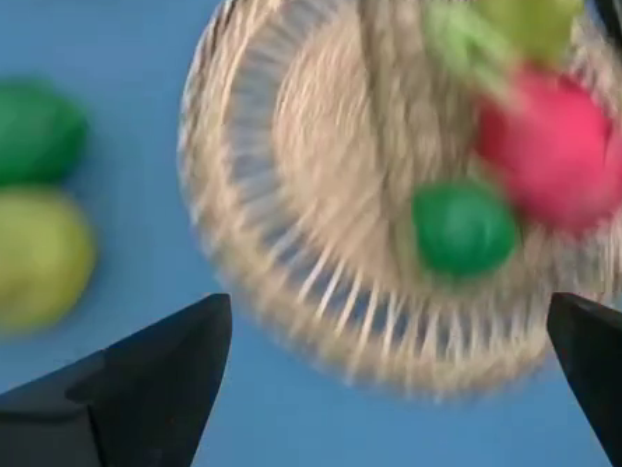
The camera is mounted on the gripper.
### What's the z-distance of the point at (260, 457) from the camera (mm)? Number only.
286

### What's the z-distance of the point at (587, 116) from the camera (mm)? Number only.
255

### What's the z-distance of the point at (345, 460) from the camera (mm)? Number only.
290

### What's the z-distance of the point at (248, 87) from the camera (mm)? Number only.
331

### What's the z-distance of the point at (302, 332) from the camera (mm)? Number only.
296

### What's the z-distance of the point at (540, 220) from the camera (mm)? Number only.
281

